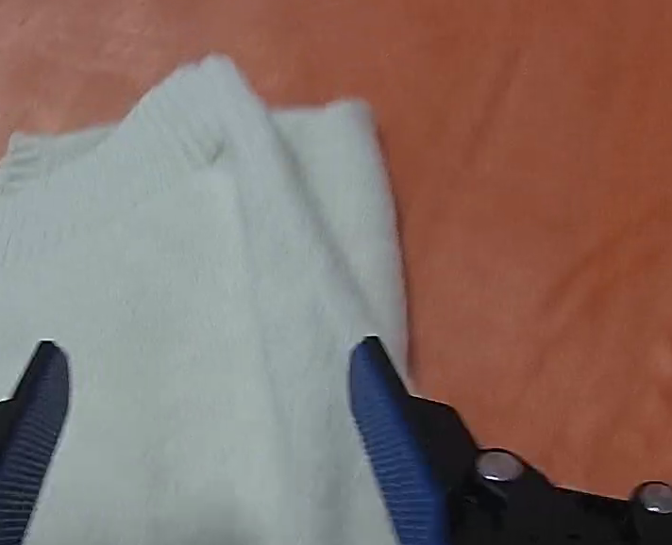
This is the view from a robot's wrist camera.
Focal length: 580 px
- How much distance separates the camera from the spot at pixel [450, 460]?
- Around 8.6cm
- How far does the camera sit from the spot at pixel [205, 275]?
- Around 21.2cm
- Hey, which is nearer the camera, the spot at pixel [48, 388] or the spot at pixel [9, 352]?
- The spot at pixel [48, 388]
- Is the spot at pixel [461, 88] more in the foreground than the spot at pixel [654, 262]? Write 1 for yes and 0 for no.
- 0
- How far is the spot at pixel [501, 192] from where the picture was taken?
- Around 21.9cm
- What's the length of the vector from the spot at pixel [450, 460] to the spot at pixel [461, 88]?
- Around 19.8cm
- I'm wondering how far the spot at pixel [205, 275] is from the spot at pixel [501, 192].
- Around 11.7cm
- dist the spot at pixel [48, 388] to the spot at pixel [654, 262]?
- Around 19.4cm
